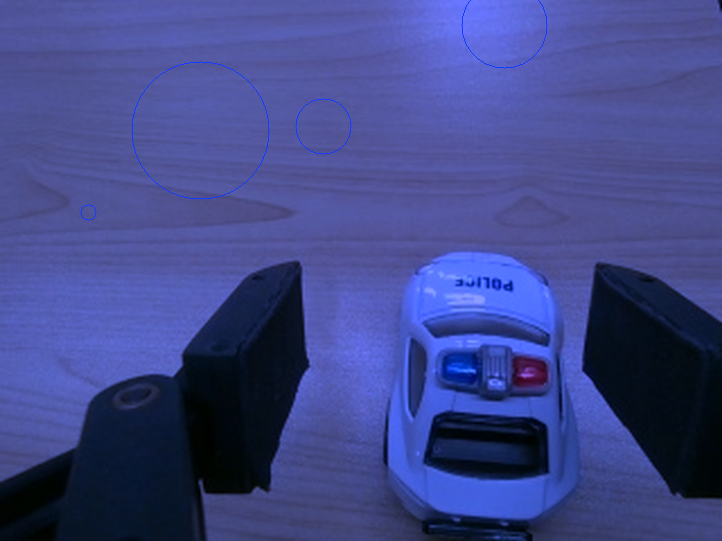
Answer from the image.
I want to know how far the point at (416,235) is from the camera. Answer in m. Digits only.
0.148
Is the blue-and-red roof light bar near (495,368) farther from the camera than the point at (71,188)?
no
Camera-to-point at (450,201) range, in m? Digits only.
0.152
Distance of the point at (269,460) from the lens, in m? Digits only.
0.082
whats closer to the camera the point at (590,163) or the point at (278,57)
point at (590,163)
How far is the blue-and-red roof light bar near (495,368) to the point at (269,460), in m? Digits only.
0.043
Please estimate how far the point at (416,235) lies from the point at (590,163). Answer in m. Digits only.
0.063
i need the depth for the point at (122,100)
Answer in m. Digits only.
0.180
